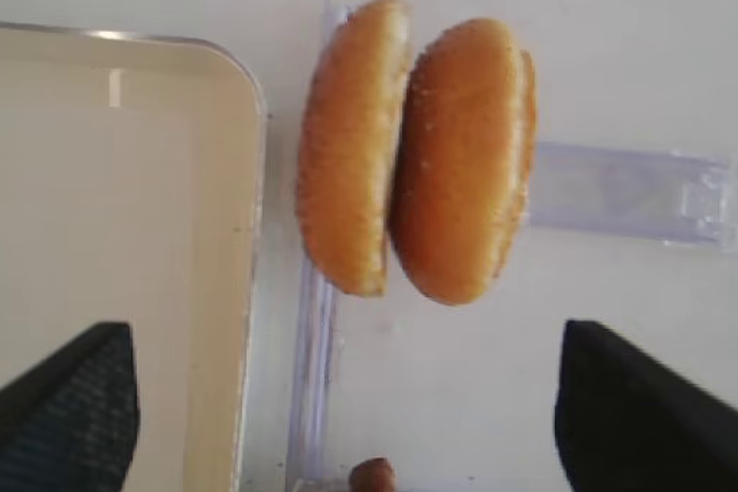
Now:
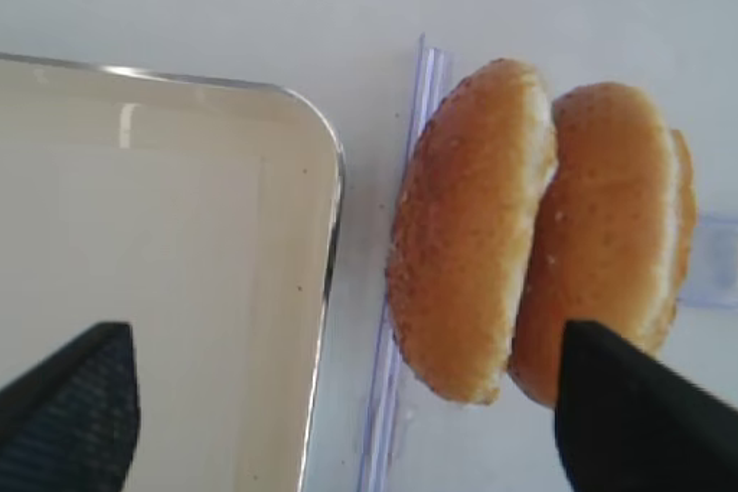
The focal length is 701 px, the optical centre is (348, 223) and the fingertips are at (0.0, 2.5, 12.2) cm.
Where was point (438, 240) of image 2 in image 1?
[320, 143]
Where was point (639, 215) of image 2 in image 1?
[489, 119]
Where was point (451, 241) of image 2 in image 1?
[328, 141]
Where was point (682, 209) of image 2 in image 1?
[526, 114]
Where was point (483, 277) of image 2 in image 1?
[353, 168]
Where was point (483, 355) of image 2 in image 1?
[360, 237]
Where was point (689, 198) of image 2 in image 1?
[532, 104]
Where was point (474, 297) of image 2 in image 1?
[349, 187]
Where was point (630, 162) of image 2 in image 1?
[483, 76]
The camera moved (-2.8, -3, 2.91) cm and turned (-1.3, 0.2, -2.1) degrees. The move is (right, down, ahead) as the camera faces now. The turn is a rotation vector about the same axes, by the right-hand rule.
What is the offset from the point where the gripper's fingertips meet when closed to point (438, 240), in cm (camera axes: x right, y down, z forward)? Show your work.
Same point in image 1: (320, 143)
Lens distortion: small
With the camera's turn undone = (320, 143) rotated by (1.3, -0.2, 2.1) degrees = (321, 126)
Disparity in x = 321 - 438 = -117 px
Pixels from centre = 321 - 348 = -27 px
Depth = (focal length · move right - pixels from centre · move ahead) / disparity = (701 · (-2.8) - (-27) · 2.91) / (-117) = (-1962.8 - (-78.57)) / (-117) = -1884.23 / (-117) = 16.1 cm
Right of the camera = (x - centre x) · depth / focal length = (438 - 348) · 16.1 / 701 = 2.1 cm
Down from the camera = (y - centre y) · depth / focal length = (240 - 223) · 16.1 / 701 = 0.4 cm
From the fingertips = (right, down, depth) - fingertips = (2.1, 0.4, 16.1) - (0.0, 2.5, 12.2) = (2.1, -2.1, 3.9) cm
Is that point where the fingertips would close? no
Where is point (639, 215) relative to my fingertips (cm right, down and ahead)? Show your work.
Same point in image 1: (489, 119)
Lens distortion: small
With the camera's turn undone = (489, 119) rotated by (1.3, -0.2, 2.1) degrees = (491, 108)
Disparity in x = 491 - 639 = -148 px
Pixels from centre = 491 - 348 = 143 px
Depth = (focal length · move right - pixels from centre · move ahead) / disparity = (701 · (-2.8) - 143 · 2.91) / (-148) = (-1962.8 - 416.13) / (-148) = -2378.93 / (-148) = 16.1 cm
Right of the camera = (x - centre x) · depth / focal length = (639 - 348) · 16.1 / 701 = 6.7 cm
Down from the camera = (y - centre y) · depth / focal length = (215 - 223) · 16.1 / 701 = -0.2 cm
From the fingertips = (right, down, depth) - fingertips = (6.7, -0.2, 16.1) - (0.0, 2.5, 12.2) = (6.7, -2.7, 3.9) cm
Is that point where the fingertips would close? no
